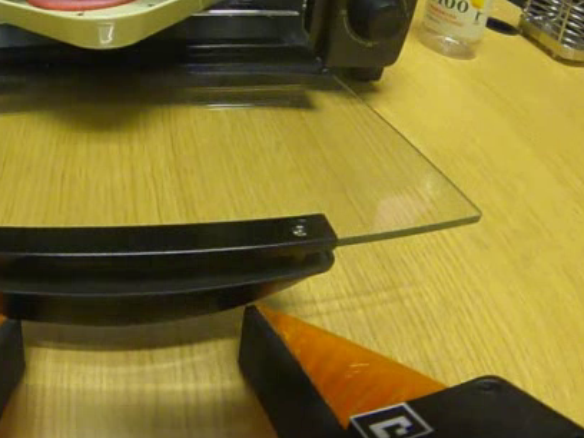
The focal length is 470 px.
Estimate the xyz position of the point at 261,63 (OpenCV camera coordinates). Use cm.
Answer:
(-1.4, -9.3, 23.2)

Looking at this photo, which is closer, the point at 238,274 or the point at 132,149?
the point at 238,274

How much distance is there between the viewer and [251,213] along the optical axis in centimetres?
19.0

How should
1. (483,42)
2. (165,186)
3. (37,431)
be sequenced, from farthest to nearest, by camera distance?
(483,42), (165,186), (37,431)

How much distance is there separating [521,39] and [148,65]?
1.342 feet

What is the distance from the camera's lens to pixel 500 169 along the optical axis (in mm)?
246

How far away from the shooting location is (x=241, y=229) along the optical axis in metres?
0.12

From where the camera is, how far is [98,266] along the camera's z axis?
11.0cm

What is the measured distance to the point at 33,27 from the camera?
6.41 inches

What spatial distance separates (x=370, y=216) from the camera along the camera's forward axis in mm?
201

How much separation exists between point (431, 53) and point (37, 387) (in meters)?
0.36

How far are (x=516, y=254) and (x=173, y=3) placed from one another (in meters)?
0.21

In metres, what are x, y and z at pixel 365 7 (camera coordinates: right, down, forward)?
(0.046, -0.121, 0.219)

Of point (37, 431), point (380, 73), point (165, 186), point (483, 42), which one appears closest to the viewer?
point (37, 431)

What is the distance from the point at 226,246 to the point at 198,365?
2.23 inches

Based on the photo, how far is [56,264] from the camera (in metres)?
0.10

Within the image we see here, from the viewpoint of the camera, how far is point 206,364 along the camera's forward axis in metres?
0.14

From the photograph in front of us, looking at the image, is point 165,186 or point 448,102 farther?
point 448,102

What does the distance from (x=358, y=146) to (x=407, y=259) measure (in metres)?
0.08

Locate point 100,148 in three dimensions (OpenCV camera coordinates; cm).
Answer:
(-9.0, -3.7, 20.1)

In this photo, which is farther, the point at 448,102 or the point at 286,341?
the point at 448,102

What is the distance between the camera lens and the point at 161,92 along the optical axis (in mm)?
242

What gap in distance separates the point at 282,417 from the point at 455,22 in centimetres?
33.3
